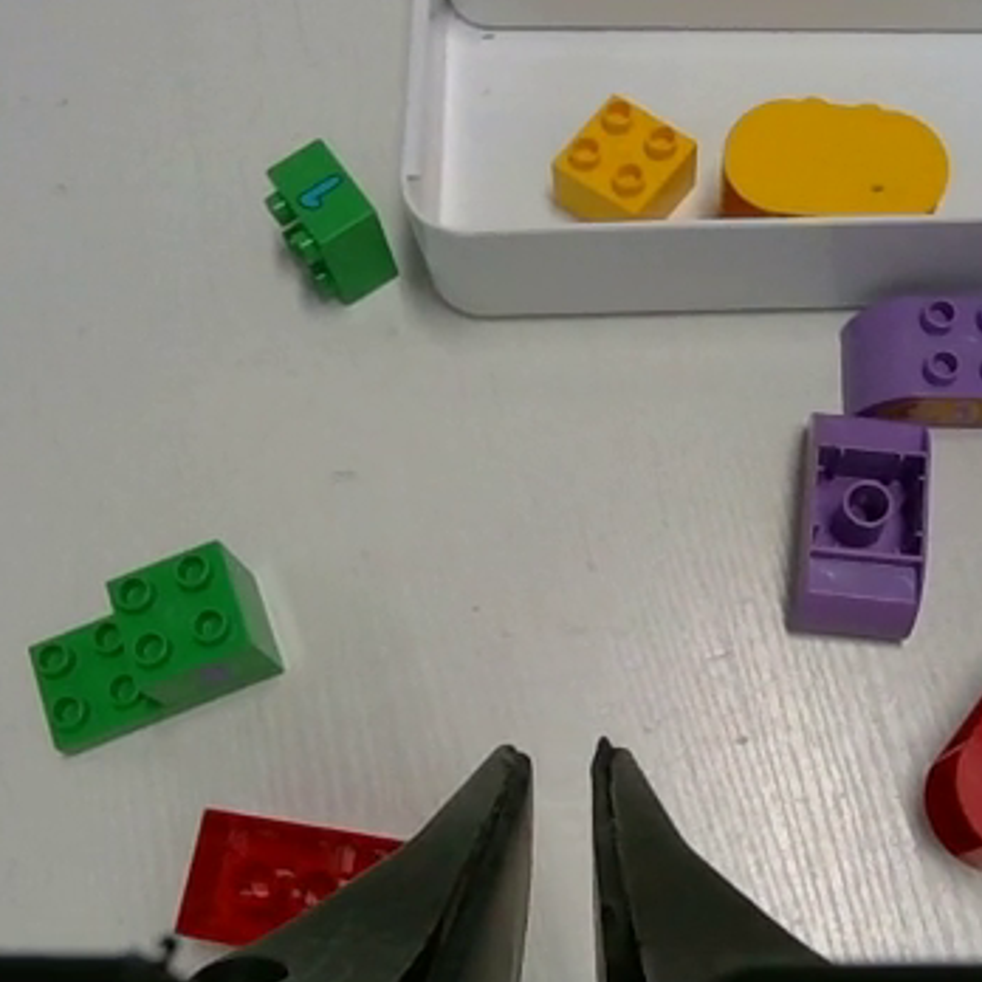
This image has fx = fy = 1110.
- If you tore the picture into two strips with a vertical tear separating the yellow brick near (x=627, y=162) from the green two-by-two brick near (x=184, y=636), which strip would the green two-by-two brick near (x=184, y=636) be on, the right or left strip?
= left
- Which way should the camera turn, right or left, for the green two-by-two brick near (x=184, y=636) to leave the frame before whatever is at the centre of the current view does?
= right
